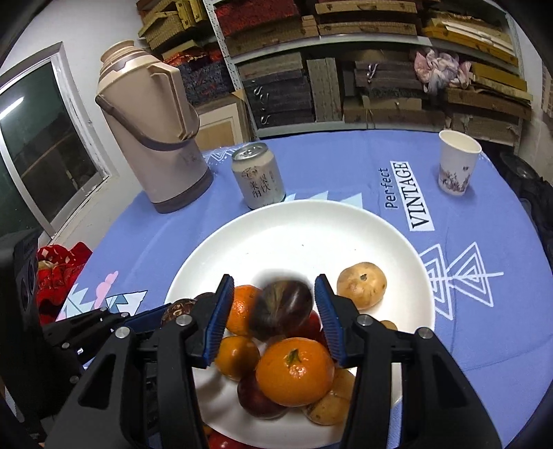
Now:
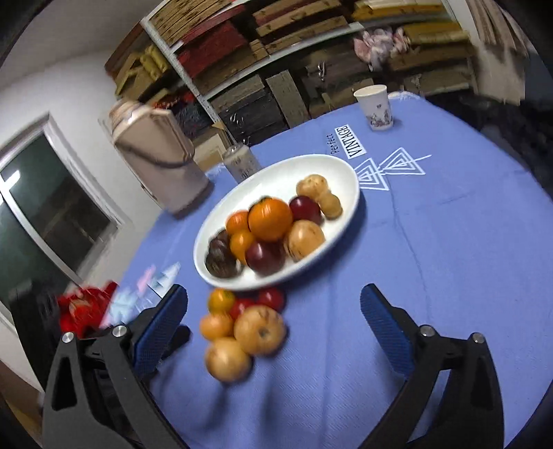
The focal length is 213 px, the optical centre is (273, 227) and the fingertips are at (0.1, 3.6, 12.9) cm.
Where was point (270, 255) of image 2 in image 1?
[275, 406]
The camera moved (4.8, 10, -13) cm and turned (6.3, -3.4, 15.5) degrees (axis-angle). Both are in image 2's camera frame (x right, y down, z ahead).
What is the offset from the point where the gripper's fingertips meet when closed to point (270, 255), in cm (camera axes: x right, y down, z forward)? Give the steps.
Same point in image 1: (275, 406)
Lens distortion: too large to triangulate
Estimated depth ≈ 22.3 cm
Right of the camera = (x - centre x) · depth / focal length = (270 - 273) · 22.3 / 213 = -0.3 cm
Down from the camera = (y - centre y) · depth / focal length = (255 - 227) · 22.3 / 213 = 2.9 cm
From the fingertips = (right, down, depth) - fingertips = (-0.3, 2.9, 22.3) - (0.1, 3.6, 12.9) = (-0.4, -0.7, 9.4) cm
Between the fingers? no
